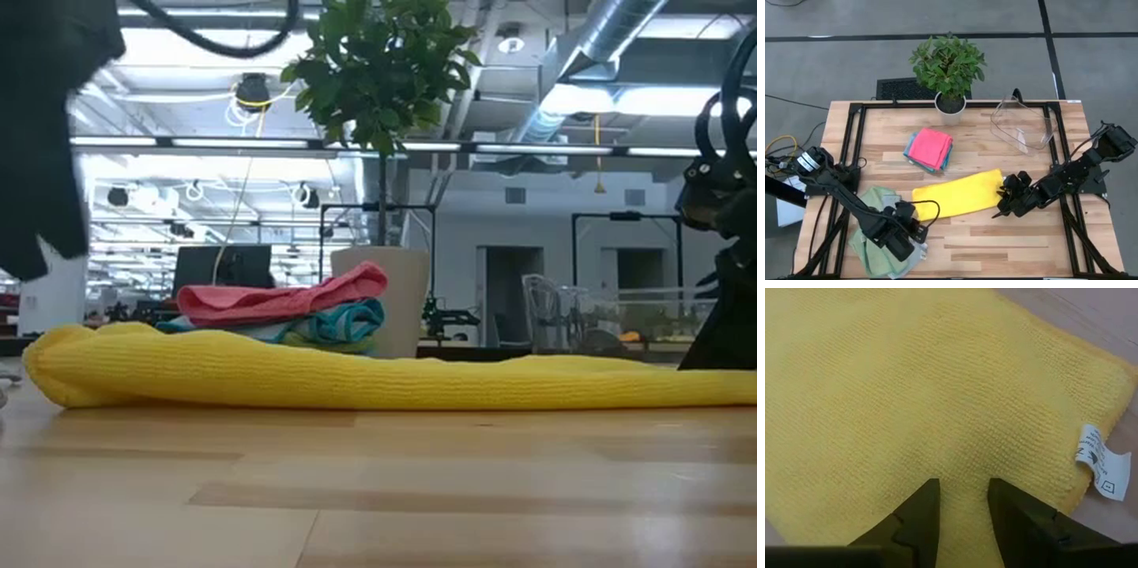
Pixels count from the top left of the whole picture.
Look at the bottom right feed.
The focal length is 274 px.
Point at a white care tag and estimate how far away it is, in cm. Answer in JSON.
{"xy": [1104, 466], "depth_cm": 10.7}
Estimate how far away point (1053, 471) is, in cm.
10.4
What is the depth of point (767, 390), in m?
0.14
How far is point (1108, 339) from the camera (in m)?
0.13
